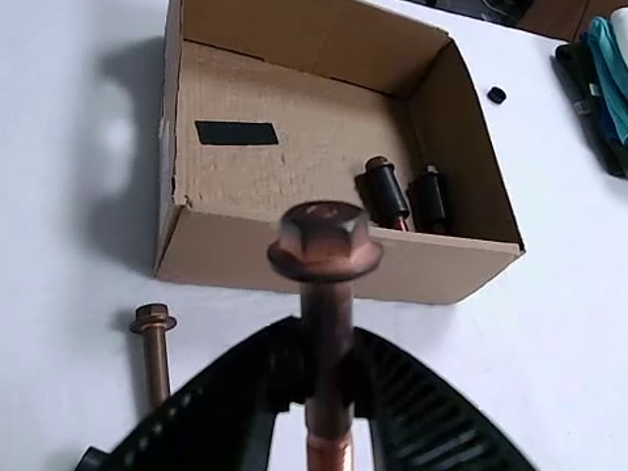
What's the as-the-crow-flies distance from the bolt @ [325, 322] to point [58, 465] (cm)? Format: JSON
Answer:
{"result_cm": 18.1}
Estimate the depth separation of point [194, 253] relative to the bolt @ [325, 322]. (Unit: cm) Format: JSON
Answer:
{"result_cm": 16.7}
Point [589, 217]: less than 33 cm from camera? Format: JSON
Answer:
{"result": false}
